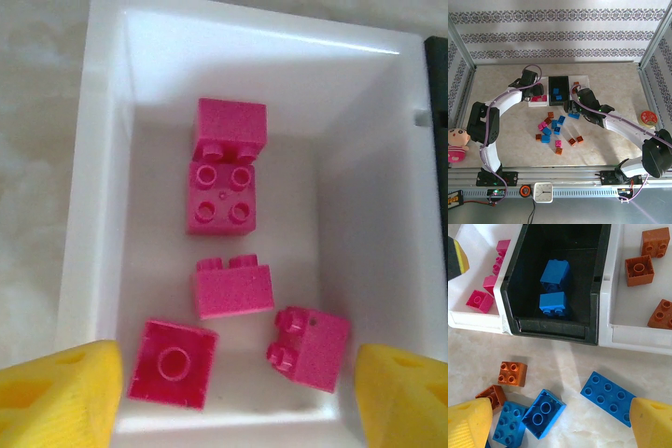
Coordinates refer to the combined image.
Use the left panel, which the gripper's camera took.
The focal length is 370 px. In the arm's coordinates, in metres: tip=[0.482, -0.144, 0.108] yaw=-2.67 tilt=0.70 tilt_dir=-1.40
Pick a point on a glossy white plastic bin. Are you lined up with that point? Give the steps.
Glossy white plastic bin: pixel (251, 47)
Where the gripper would land, going straight down: (201, 338)
Gap right in the image ≈ 0.009 m
Gap up in the image ≈ 0.108 m
Image right, in the arm's axes = (cos(yaw), sin(yaw)) = (cos(-2.67), sin(-2.67)) = (-0.891, -0.454)
Image up, in the arm's axes = (-sin(yaw), cos(yaw)) = (0.454, -0.891)
Move = gap right · image right + gap up · image up = 0.009 · (-0.891, -0.454) + 0.108 · (0.454, -0.891) = (0.041, -0.100) m
Goal = tip + move = (0.482, -0.144) + (0.041, -0.100) = (0.523, -0.244) m
Length of the move = √(0.041² + (-0.100)²) = 0.108 m
Lined up (within 0.02 m)? 0.108 ≥ 0.02, so no
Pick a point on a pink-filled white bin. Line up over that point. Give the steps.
Pink-filled white bin: pixel (101, 186)
Where the gripper would land, going straight down: (201, 338)
Gap right in the image ≈ -0.038 m
Gap up in the image ≈ 0.047 m
Image right, in the arm's axes = (cos(yaw), sin(yaw)) = (cos(-2.67), sin(-2.67)) = (-0.891, -0.454)
Image up, in the arm's axes = (-sin(yaw), cos(yaw)) = (0.454, -0.891)
Move = gap right · image right + gap up · image up = -0.038 · (-0.891, -0.454) + 0.047 · (0.454, -0.891) = (0.055, -0.025) m
Goal = tip + move = (0.482, -0.144) + (0.055, -0.025) = (0.537, -0.169) m
Length of the move = √(0.055² + (-0.025)²) = 0.060 m
Lined up before moving (within 0.02 m)? 0.060 ≥ 0.02, so no
